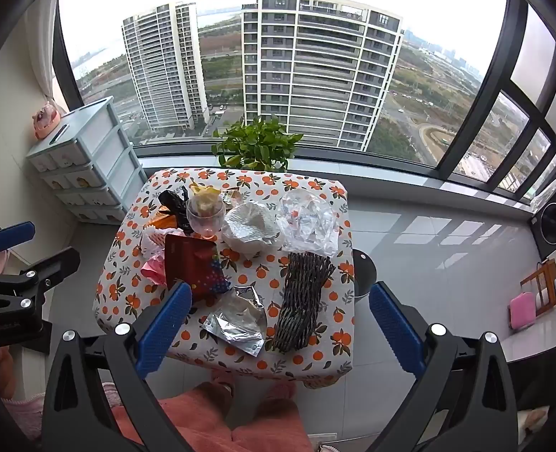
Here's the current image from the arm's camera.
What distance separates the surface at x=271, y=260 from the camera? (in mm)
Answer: 496mm or so.
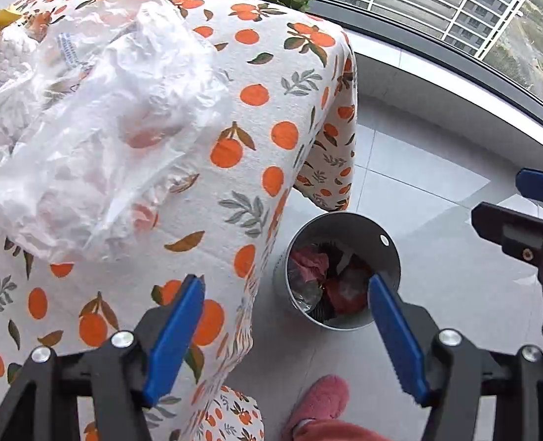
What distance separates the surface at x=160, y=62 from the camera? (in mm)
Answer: 128mm or so.
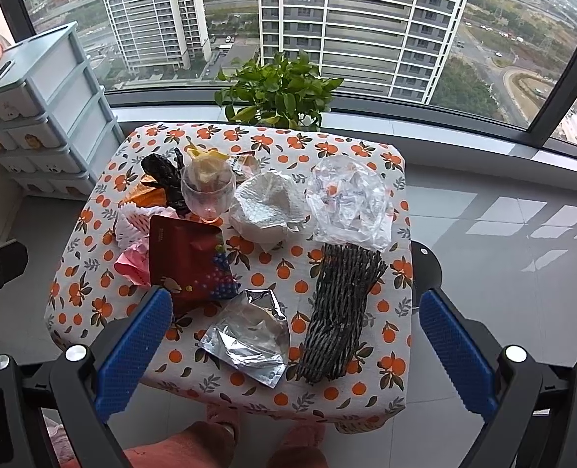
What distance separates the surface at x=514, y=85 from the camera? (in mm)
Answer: 1139mm or so.
